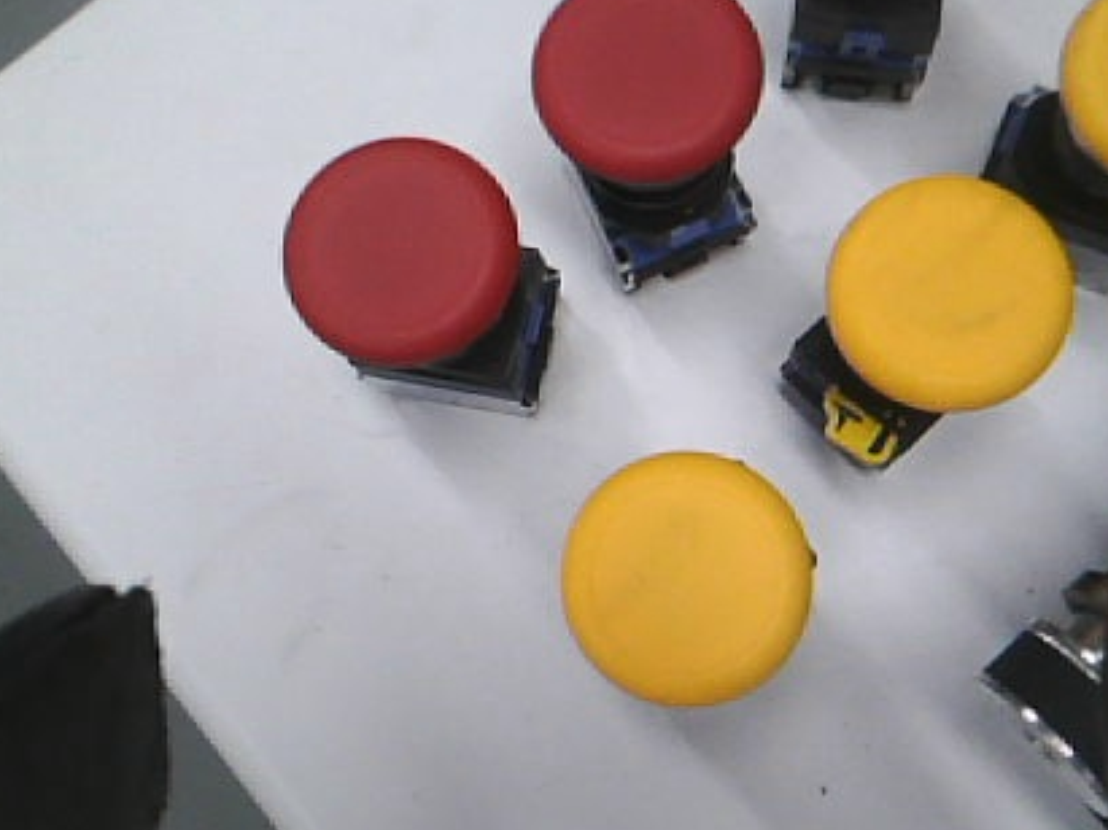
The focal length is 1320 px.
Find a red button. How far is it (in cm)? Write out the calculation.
Location: (648, 68)
Edge pixels: (535, 75), (761, 75)
Span in pixels = 761 - 535 = 226 px
Physical span: about 3.7 cm
Depth = focal length * physical span / span in pixels = 1320 * 3.7 / 226 = 21.6 cm
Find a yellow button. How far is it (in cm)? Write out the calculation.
Location: (686, 561)
Edge pixels: (687, 454), (687, 704)
Span in pixels = 704 - 454 = 250 px
Physical span: about 3.7 cm
Depth = focal length * physical span / span in pixels = 1320 * 3.7 / 250 = 19.5 cm
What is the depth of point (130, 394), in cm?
28.1
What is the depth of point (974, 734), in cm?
26.1
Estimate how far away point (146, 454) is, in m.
0.278
